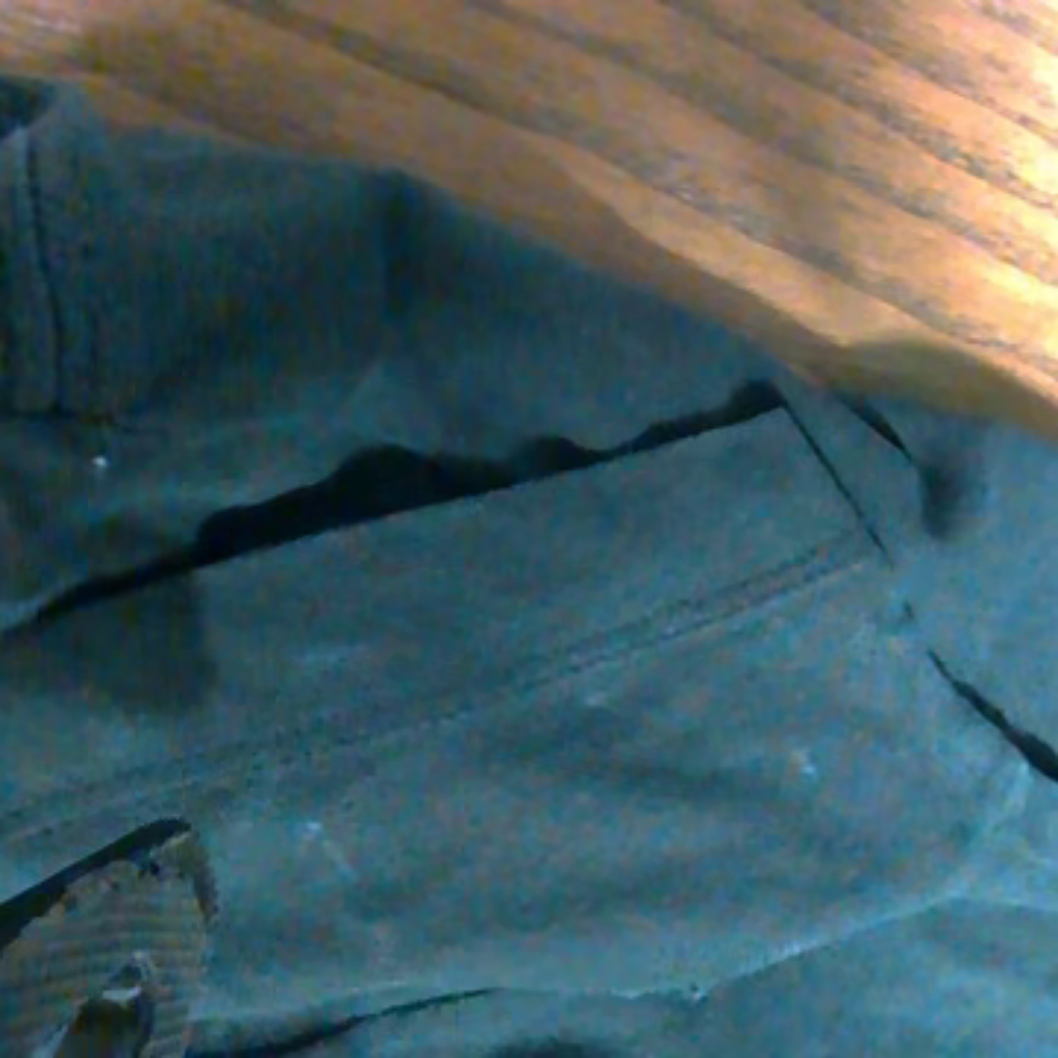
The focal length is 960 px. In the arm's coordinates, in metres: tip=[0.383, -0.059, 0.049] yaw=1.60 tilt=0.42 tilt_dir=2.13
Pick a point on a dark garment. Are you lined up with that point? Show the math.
Dark garment: pixel (636, 665)
Spot straight below the gripper: (549, 706)
Gap right in the picture ≈ 0.012 m
Gap up in the picture ≈ 0.005 m
Picture right, in the arm's axes = (cos(yaw), sin(yaw)) = (cos(1.60), sin(1.60)) = (-0.029, 1.000)
Picture up, in the arm's axes = (-sin(yaw), cos(yaw)) = (-1.000, -0.029)
Move = gap right · picture right + gap up · picture up = 0.012 · (-0.029, 1.000) + 0.005 · (-1.000, -0.029) = (-0.005, 0.012) m
Target = tip + move = (0.383, -0.059) + (-0.005, 0.012) = (0.378, -0.047) m
Distance to move = √((-0.005)² + 0.012²) = 0.013 m
Lined up (within 0.02 m)? 0.013 < 0.02, so yes
